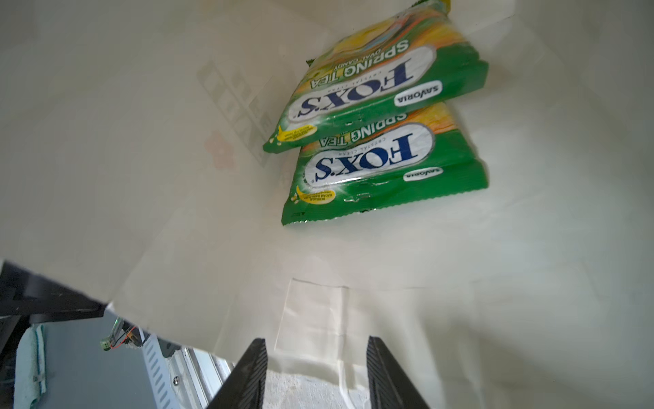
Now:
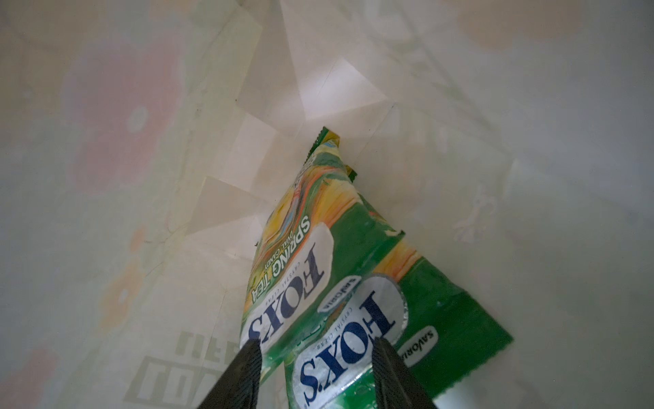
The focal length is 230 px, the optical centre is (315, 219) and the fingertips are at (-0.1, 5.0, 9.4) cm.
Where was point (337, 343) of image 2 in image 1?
[358, 156]
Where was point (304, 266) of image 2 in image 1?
[387, 73]
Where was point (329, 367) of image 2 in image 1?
[344, 166]
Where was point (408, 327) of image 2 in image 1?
[423, 163]
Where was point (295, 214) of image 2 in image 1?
[392, 37]
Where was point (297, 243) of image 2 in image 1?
[384, 58]
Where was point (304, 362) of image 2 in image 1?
[323, 157]
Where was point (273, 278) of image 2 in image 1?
[342, 77]
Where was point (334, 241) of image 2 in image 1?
[436, 58]
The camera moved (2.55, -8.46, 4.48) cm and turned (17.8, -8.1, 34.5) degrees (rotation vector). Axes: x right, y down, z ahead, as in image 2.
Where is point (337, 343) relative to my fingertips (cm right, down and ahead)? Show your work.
Match in image 1: (358, 156)
Lens distortion: small, but non-square pixels can throw off triangulation
Depth by eye ≈ 13.8 cm
Right of the camera ≈ 1.3 cm
Down from the camera ≈ 6.9 cm
Offset = (right, down, depth) - fingertips = (1.3, 6.9, 13.8) - (-0.1, 5.0, 9.4) = (1.4, 1.9, 4.4) cm
Between the fingers? no
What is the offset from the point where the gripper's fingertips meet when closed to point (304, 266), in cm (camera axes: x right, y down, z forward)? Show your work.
Match in image 1: (387, 73)
Lens distortion: small
Corrected for the turn = (387, 73) rotated by (-17.8, 8.1, -34.5) degrees = (343, 132)
Disparity in y = 132 - 266 = -134 px
Pixels from centre = 132 - 219 = -87 px
Depth = (focal length · move down - pixels from centre · move ahead) / disparity = (230 · (-8.46) - (-87) · 4.48) / (-134) = (-1945.8 - (-389.76)) / (-134) = -1556.04 / (-134) = 11.6 cm
Right of the camera ≈ -0.5 cm
Down from the camera ≈ 2.2 cm
Offset = (right, down, depth) - fingertips = (-0.5, 2.2, 11.6) - (-0.1, 5.0, 9.4) = (-0.4, -2.8, 2.2) cm
Between the fingers? no
